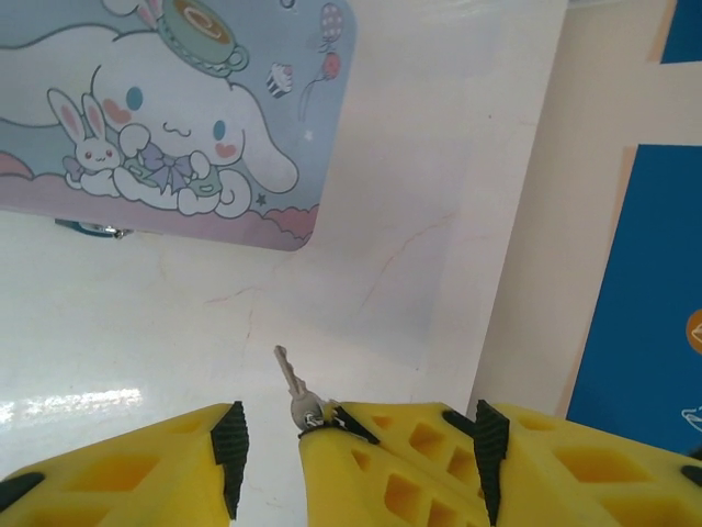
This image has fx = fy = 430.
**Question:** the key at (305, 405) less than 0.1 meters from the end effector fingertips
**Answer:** Yes.

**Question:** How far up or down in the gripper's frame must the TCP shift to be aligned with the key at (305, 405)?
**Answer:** 0.026 meters down.

